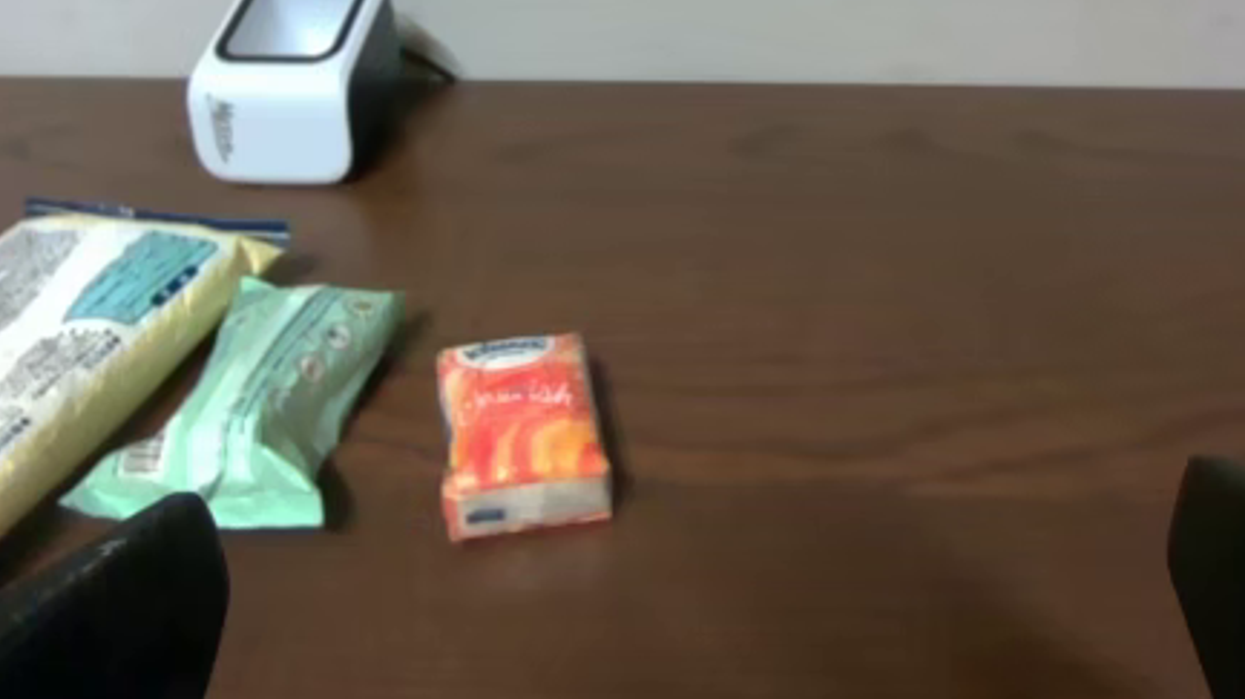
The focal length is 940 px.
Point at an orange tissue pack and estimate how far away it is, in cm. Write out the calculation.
Position in the image: (524, 467)
Endpoints: (448, 444), (596, 422)
Size in pixels = √((596 − 448)² + (444 − 422)²) = 150 px
True size ≈ 4.7 cm
Depth = focal length × true size ÷ size in pixels = 940 × 4.7 ÷ 150 = 29.5 cm
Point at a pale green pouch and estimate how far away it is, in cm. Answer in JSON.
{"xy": [251, 435], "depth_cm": 29.2}
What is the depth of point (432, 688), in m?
0.256
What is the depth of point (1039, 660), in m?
0.260
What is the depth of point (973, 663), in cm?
26.0
